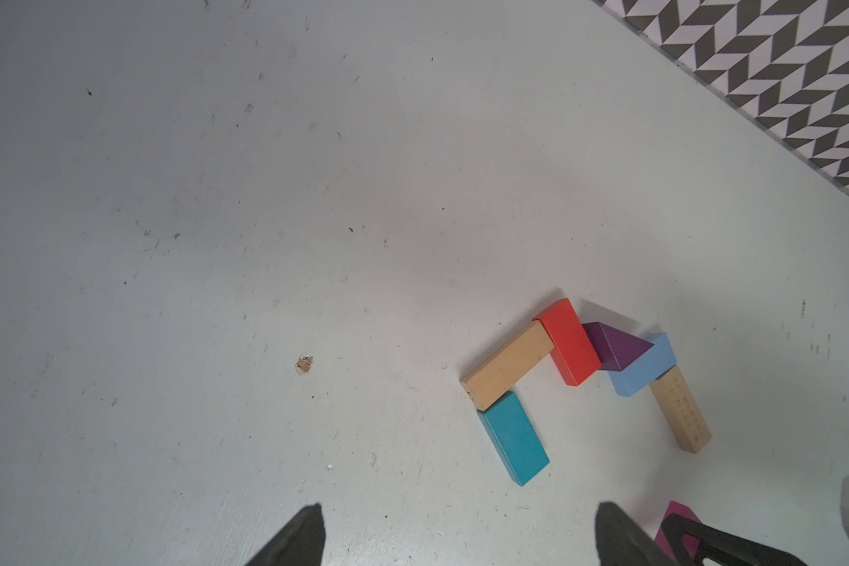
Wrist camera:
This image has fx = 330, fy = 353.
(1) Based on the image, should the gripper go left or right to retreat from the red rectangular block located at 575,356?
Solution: left
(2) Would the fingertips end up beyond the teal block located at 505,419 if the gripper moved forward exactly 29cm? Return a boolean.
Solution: true
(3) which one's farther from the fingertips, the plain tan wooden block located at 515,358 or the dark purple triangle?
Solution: dark purple triangle
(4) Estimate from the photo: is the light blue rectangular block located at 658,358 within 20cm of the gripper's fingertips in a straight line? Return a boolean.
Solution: false
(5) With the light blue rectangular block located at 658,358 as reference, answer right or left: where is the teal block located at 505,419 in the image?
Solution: left
